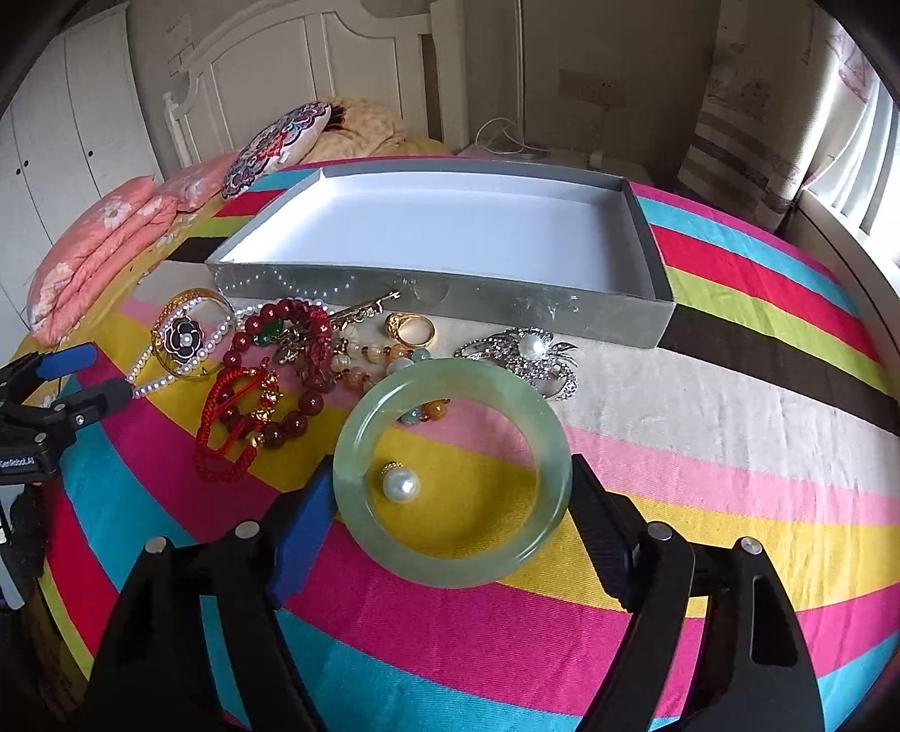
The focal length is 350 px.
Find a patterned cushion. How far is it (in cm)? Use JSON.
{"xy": [288, 138], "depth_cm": 62.6}
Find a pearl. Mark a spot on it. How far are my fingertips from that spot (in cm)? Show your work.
Where the fingertips would meet: pixel (455, 468), depth ~ 12.9 cm
Pearl: pixel (401, 483), depth ~ 11.9 cm
Forward = object depth - fingertip depth = 11.9 - 12.9 = -1.0 cm
Right of the fingertips ~ -1.9 cm
Down from the fingertips ~ 0.3 cm
Distance = sqrt(forward**2 + right**2 + down**2) = sqrt((-1.0)**2 + (-1.9)**2 + 0.3**2) = 2.2 cm
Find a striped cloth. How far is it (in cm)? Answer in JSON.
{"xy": [742, 461], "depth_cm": 11.8}
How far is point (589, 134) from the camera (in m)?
0.75
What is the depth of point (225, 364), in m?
0.16
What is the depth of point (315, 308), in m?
0.16
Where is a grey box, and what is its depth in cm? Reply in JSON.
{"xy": [526, 245], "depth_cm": 22.0}
